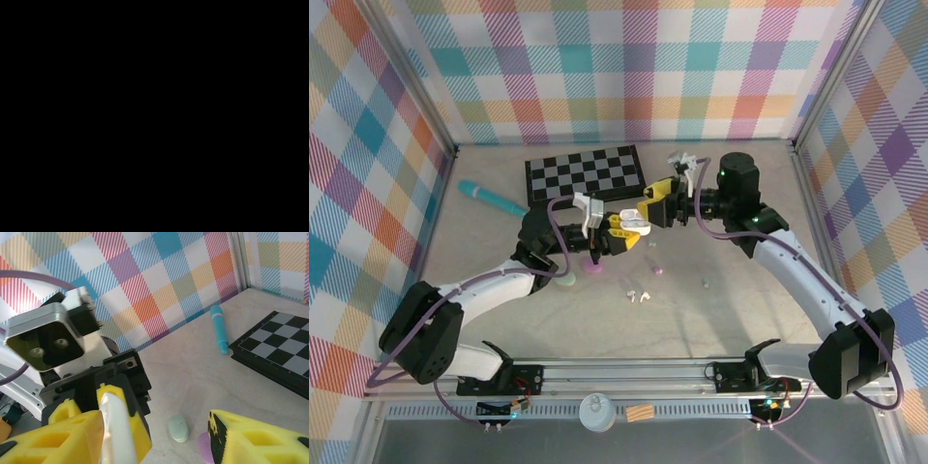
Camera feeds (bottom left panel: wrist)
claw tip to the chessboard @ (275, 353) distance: 44 cm
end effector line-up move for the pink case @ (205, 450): 10 cm to the right, 26 cm down
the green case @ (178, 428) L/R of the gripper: right
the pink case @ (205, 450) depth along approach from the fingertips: 17 cm
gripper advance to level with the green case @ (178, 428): 23 cm
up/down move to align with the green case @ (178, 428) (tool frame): 27 cm down
